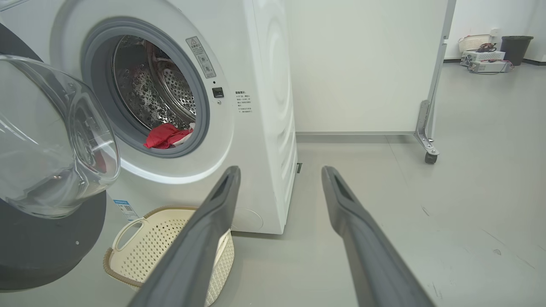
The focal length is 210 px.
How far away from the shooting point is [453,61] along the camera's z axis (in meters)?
2.119

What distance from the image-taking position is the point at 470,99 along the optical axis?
1302 millimetres

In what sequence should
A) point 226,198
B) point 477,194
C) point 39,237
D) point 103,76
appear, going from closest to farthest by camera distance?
point 226,198 < point 39,237 < point 103,76 < point 477,194

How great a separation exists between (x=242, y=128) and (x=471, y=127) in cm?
119.6

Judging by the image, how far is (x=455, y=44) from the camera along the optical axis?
2.033 metres

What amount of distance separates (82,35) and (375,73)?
33.97 inches

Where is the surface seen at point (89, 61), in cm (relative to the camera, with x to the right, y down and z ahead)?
(-37.3, -18.5, 41.7)

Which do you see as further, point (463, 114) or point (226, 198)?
point (463, 114)

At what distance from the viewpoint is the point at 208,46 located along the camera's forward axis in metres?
0.354

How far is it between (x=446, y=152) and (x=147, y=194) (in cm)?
111.4

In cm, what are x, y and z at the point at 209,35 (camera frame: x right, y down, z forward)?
(-9.9, -18.3, 33.0)

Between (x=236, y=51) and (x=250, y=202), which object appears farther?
(x=250, y=202)

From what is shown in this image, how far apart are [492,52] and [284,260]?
8.527ft

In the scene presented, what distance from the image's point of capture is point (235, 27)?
318 millimetres

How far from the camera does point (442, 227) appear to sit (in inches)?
22.50

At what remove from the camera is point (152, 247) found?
0.550 m

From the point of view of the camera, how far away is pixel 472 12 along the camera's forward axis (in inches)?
73.29

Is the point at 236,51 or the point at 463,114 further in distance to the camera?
the point at 463,114

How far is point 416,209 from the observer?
0.635m

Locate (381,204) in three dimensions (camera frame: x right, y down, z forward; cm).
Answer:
(34.6, 16.8, 66.6)

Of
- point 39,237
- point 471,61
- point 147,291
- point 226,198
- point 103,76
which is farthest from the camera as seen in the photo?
point 471,61

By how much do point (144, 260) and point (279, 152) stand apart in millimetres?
436

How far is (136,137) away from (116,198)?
24.6cm
